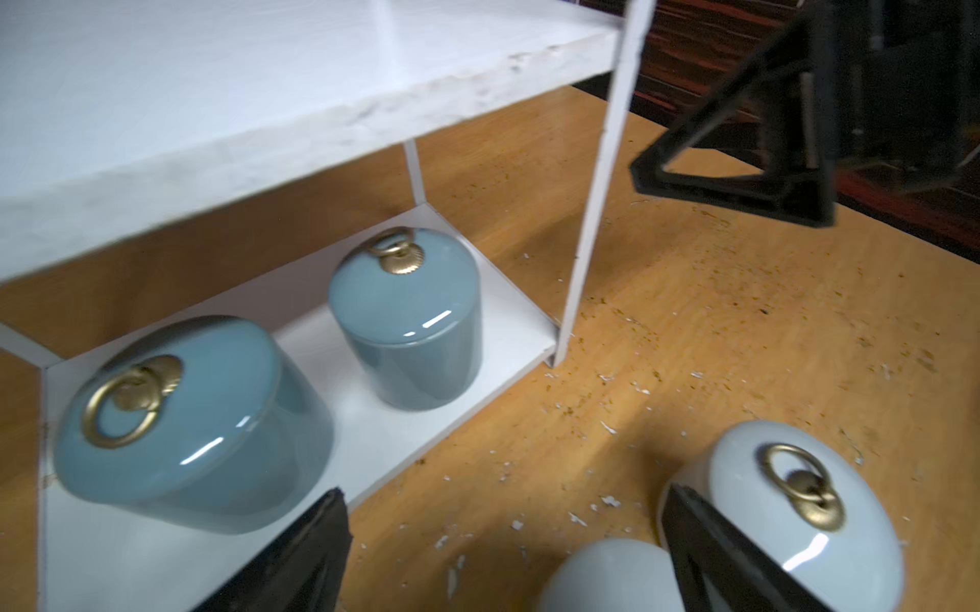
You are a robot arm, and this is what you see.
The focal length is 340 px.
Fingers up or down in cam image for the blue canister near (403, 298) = up
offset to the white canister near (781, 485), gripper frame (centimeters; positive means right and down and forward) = [11, 4, 3]
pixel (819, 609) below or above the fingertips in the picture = below
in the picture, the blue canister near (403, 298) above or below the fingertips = above
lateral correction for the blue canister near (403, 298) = left
